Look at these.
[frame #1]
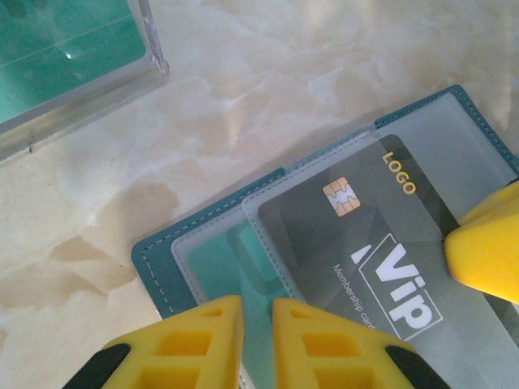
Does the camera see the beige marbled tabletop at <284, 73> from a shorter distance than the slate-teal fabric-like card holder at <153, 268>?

no

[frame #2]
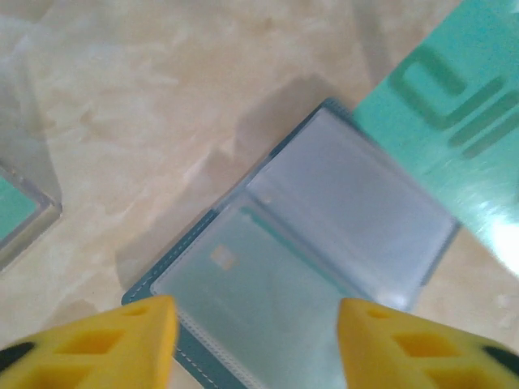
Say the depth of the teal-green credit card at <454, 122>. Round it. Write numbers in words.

nine centimetres

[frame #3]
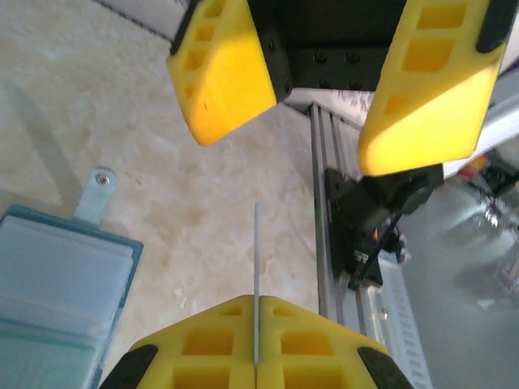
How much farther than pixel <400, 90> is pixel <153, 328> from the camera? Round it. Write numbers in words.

sixteen centimetres

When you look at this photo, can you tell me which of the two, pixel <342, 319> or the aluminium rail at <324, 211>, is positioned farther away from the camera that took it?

the aluminium rail at <324, 211>

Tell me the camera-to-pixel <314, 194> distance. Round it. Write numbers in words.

forty-six centimetres

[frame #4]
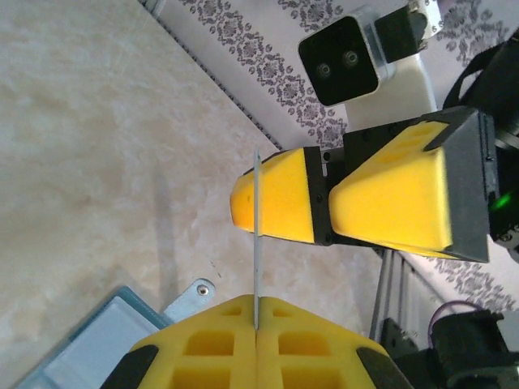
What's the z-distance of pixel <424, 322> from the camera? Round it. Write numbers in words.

fifty-seven centimetres

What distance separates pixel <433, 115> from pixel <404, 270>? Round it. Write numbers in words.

fifty-eight centimetres

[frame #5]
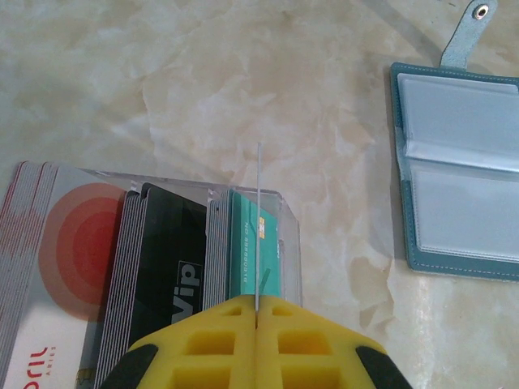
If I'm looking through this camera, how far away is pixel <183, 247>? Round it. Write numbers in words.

fourteen centimetres

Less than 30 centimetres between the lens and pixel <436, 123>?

yes

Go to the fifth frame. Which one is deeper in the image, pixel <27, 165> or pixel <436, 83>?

pixel <436, 83>

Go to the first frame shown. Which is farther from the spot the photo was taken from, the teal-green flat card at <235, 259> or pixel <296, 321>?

the teal-green flat card at <235, 259>

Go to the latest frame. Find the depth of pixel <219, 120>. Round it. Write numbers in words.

twenty-two centimetres

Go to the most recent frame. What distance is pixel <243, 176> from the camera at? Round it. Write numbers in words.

twenty centimetres

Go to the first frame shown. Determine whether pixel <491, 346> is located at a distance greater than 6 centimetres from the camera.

yes

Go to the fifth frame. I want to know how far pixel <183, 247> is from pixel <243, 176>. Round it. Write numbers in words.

eight centimetres

